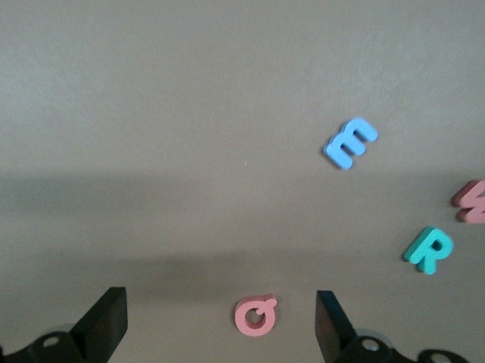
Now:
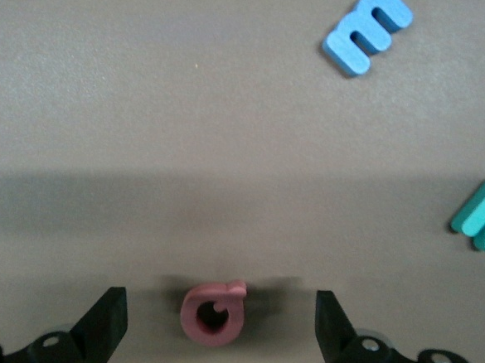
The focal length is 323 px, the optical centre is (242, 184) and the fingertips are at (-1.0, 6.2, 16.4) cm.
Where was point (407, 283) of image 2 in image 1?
[378, 293]
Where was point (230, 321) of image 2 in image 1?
[267, 321]
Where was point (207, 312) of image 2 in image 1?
[252, 314]
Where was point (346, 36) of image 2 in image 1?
[337, 147]
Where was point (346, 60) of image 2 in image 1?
[338, 160]
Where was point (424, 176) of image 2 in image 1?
[386, 227]
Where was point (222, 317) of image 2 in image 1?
[261, 318]
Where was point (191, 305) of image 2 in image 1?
[242, 310]
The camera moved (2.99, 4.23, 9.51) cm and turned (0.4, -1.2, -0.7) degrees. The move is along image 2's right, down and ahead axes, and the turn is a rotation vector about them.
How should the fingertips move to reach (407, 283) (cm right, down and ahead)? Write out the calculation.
Match in image 1: (378, 293)
Lens distortion: small
Corrected for the turn = (378, 293) rotated by (-0.4, 1.2, 0.7) degrees = (385, 298)
Disparity in x = 385 - 407 = -22 px
Pixels from centre = 385 - 242 = 143 px
Depth = (focal length * move right - pixels from centre * move ahead) / disparity = (323 * 2.99 - 143 * 9.51) / (-22) = (965.77 - 1359.93) / (-22) = -394.16 / (-22) = 17.9 cm
Right of the camera ~ 9.3 cm
Down from the camera ~ 5.5 cm
Offset = (right, down, depth) - fingertips = (9.3, 5.5, 17.9) - (-1.0, 6.2, 16.4) = (10.3, -0.7, 1.5) cm
Between the fingers? no
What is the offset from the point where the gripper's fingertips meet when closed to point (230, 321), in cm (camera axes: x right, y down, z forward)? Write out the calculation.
Match in image 1: (267, 321)
Lens distortion: small
Corrected for the turn = (267, 321) rotated by (-0.4, 1.2, 0.7) degrees = (272, 324)
Disparity in x = 272 - 230 = 42 px
Pixels from centre = 272 - 242 = 30 px
Depth = (focal length * move right - pixels from centre * move ahead) / disparity = (323 * 2.99 - 30 * 9.51) / 42 = (965.77 - 285.3) / 42 = 680.47 / 42 = 16.2 cm
Right of the camera = (x - centre x) * depth / focal length = (230 - 242) * 16.2 / 323 = -0.6 cm
Down from the camera = (y - centre y) * depth / focal length = (321 - 184) * 16.2 / 323 = 6.9 cm
Offset = (right, down, depth) - fingertips = (-0.6, 6.9, 16.2) - (-1.0, 6.2, 16.4) = (0.4, 0.7, -0.2) cm
Between the fingers? yes
